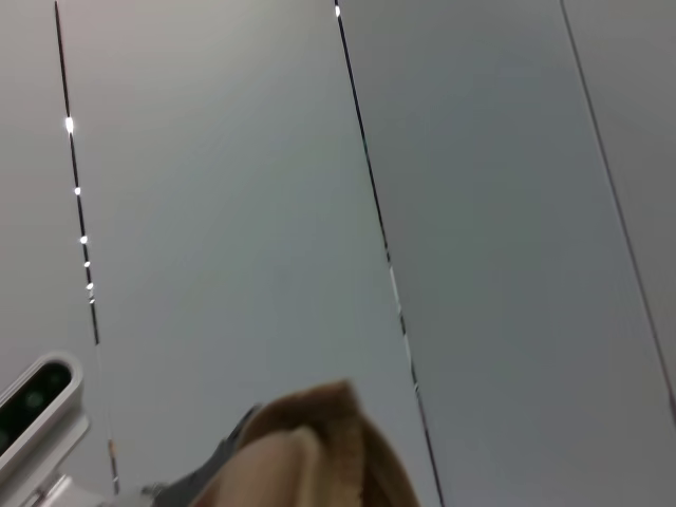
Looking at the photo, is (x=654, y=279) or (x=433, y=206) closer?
(x=654, y=279)

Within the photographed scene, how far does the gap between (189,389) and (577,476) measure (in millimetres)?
474

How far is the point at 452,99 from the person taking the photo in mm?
797

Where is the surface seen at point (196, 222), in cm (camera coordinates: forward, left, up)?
(86.2, 19.9, 4.4)

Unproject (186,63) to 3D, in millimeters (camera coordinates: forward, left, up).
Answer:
(897, 221, 266)

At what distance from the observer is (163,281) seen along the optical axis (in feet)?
2.728

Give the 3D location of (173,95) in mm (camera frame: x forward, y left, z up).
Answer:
(882, 235, 219)

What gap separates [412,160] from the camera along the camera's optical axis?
2.882ft

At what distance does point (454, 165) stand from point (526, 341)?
0.235 metres

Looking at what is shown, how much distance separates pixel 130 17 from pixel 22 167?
255mm

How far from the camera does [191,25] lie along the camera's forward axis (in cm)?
91.1

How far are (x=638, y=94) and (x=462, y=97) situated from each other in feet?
0.805

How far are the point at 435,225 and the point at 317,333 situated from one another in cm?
22.4

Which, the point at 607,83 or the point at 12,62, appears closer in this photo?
the point at 607,83

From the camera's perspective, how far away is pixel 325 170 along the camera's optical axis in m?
0.950

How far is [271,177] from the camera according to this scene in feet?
3.001

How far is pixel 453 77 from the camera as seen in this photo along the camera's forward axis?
31.11 inches

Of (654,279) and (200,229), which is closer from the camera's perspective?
(654,279)

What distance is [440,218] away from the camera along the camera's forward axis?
0.845 m

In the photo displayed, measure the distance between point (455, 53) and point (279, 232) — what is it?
33.5 centimetres

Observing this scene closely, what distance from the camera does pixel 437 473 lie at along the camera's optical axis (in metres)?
0.926
